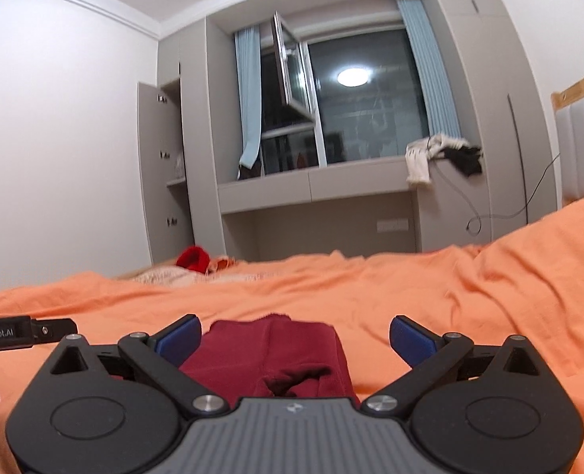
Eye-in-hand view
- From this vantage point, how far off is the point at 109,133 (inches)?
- About 70.4 in
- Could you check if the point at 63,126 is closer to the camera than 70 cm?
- Nope
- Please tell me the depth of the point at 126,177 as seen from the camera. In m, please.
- About 1.947 m
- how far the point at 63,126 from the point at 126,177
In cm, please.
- About 65.9 cm
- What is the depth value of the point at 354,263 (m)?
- About 1.209 m
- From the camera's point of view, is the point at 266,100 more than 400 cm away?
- Nope
